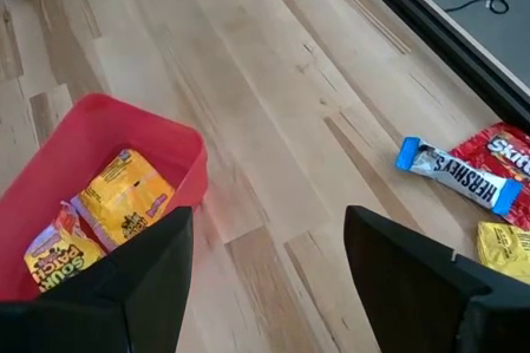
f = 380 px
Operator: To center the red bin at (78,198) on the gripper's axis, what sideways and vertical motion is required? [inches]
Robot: Move 6.1 in left and 4.0 in down.
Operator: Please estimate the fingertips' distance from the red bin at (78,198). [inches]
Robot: Around 11.1 in, I'd say.
